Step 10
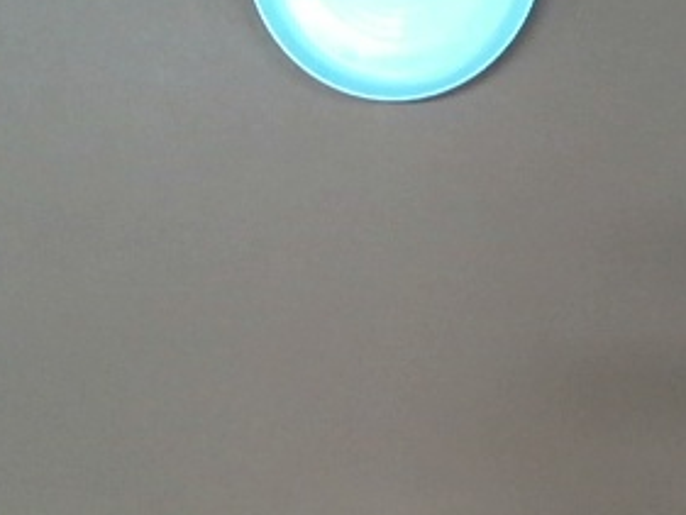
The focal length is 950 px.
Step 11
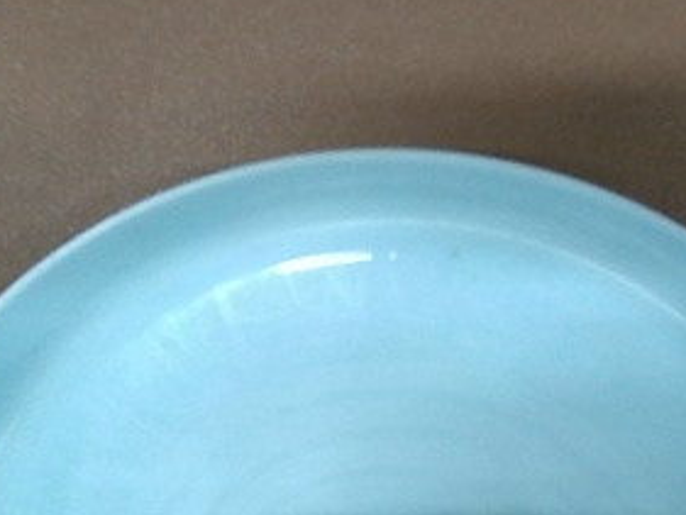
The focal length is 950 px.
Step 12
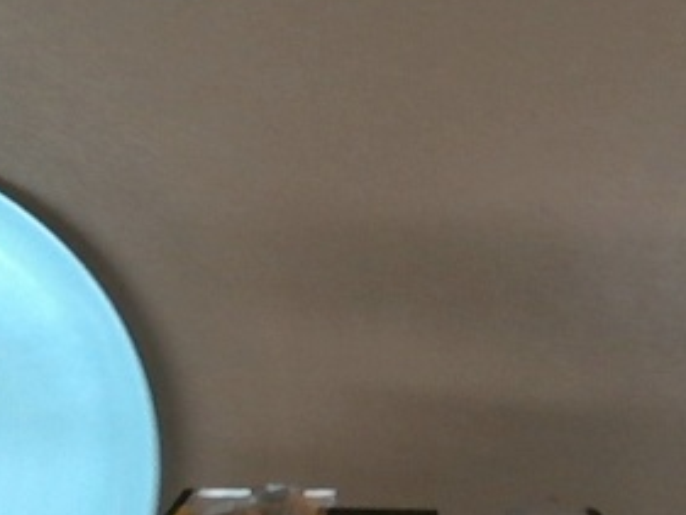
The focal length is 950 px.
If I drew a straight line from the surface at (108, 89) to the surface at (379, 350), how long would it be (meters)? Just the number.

0.115

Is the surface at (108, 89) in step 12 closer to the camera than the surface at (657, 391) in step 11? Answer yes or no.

no

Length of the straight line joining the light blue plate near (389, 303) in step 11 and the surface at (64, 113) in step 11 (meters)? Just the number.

0.066

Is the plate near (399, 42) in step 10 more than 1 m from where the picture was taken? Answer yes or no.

no

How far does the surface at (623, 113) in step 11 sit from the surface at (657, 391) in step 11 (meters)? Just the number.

0.047

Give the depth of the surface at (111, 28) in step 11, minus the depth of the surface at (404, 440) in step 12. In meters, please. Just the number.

-0.139

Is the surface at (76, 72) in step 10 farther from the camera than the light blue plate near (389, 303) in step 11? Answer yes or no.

yes

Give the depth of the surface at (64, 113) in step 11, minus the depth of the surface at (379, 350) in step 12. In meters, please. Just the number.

-0.134

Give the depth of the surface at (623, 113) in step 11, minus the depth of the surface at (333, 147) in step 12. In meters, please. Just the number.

-0.144

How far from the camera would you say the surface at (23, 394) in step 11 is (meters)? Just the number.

0.165

